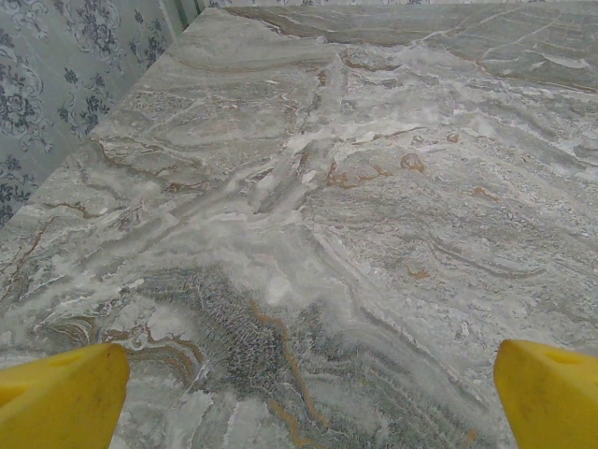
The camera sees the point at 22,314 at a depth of 18 centimeters.
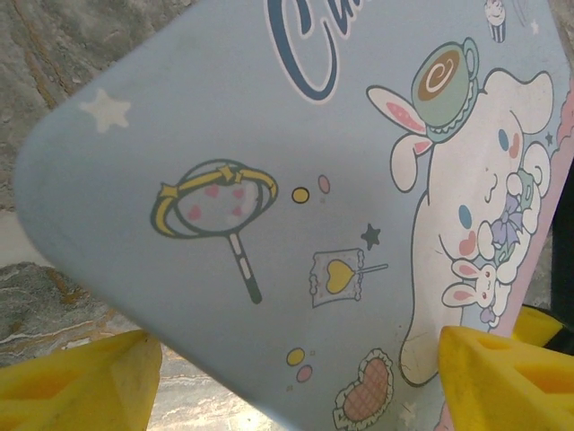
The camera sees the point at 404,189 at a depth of 9 centimeters.
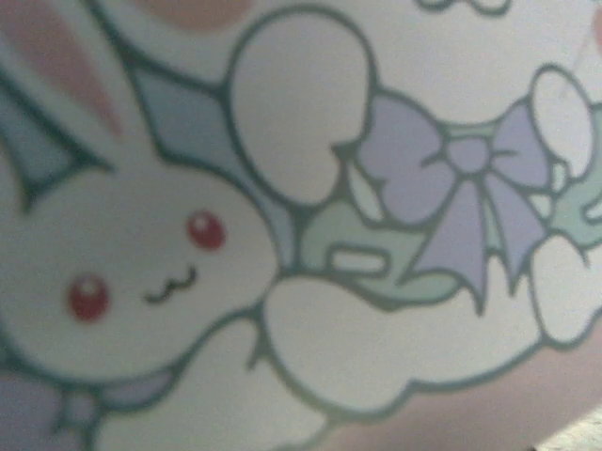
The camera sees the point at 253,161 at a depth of 3 centimeters.
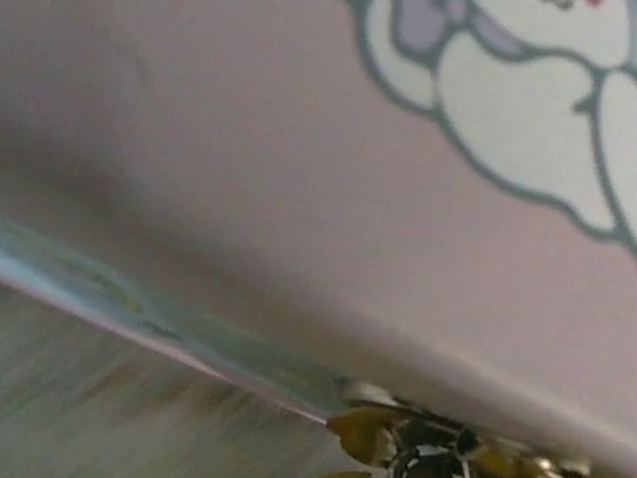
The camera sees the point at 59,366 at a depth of 9 centimeters.
